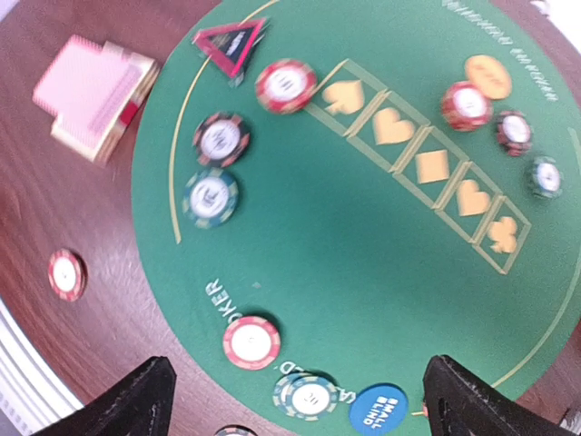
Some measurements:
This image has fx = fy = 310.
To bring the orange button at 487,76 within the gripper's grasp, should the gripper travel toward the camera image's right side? yes
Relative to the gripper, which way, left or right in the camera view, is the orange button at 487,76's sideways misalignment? right
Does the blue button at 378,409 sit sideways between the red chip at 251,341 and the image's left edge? no
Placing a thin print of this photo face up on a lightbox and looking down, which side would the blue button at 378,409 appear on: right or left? right
